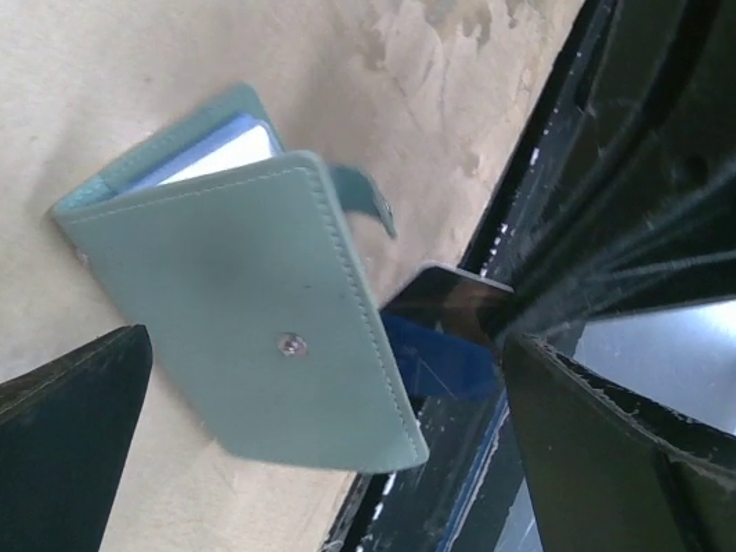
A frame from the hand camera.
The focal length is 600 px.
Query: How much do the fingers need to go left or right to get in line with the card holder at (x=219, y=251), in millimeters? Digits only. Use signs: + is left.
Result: +27
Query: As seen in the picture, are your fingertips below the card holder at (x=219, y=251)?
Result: yes
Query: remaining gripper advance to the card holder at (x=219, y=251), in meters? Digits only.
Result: 0.021
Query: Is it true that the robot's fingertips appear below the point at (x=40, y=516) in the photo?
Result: no
